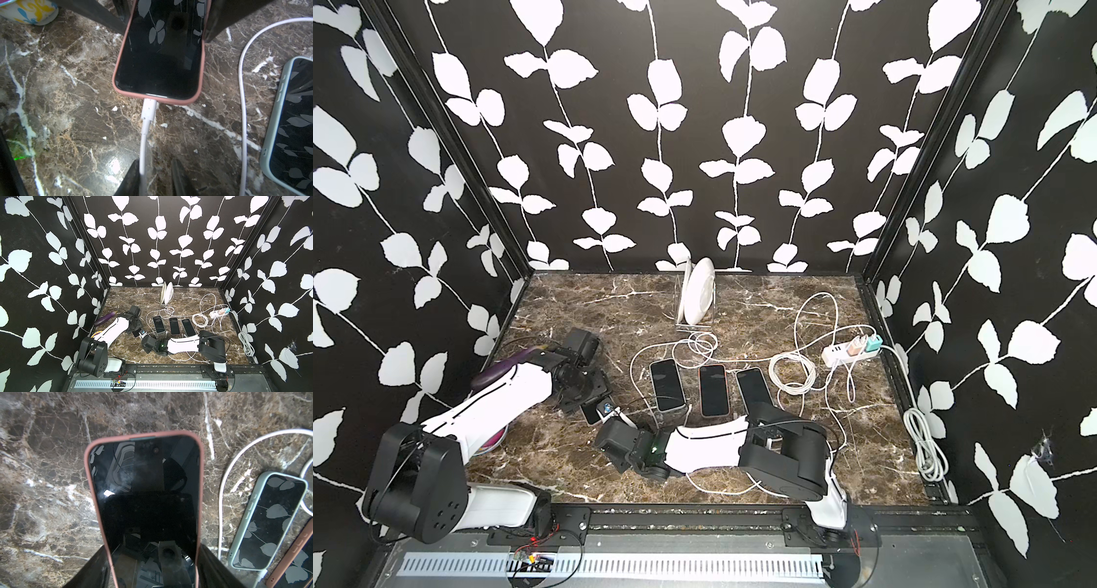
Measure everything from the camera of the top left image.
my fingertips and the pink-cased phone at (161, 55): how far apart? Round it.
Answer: I estimate 8 cm.
